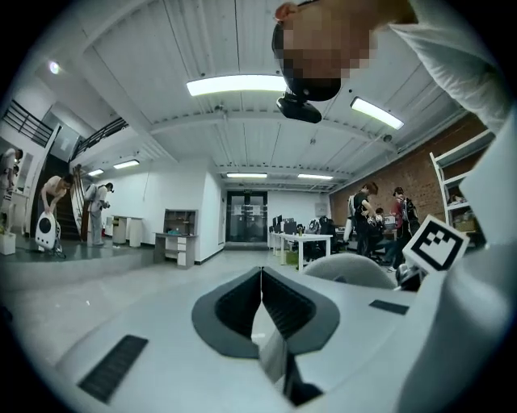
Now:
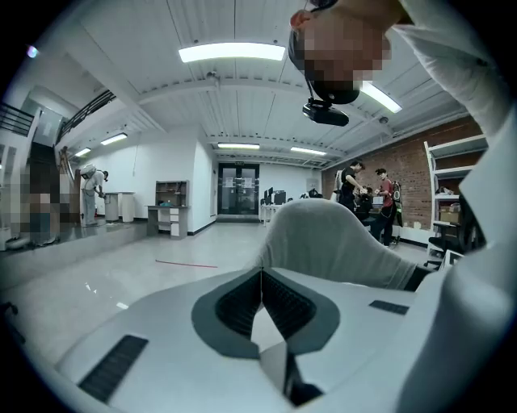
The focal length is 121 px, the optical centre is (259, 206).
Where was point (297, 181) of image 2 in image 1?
[306, 207]
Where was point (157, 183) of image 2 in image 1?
[166, 211]
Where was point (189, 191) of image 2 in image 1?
[197, 220]
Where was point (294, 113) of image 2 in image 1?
[300, 141]
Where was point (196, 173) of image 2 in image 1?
[205, 201]
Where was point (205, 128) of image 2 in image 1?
[214, 159]
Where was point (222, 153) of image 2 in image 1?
[231, 182]
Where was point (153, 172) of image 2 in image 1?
[163, 199]
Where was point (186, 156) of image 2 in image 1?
[195, 185]
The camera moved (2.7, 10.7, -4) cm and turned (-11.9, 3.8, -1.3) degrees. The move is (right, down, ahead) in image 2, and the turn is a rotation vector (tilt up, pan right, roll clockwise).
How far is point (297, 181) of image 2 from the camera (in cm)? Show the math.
Match in image 1: (306, 207)
Lens distortion: small
Without the rotation = (306, 207) rotated by (11.9, -3.8, 1.3) degrees = (298, 183)
Shift in y = 183 - 181 = 2 px, too small to triangulate
Depth by eye ~ 466.8 cm
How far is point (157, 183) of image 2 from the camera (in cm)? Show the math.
Match in image 1: (166, 211)
Lens distortion: too large to triangulate
Depth by eye ~ 245.6 cm
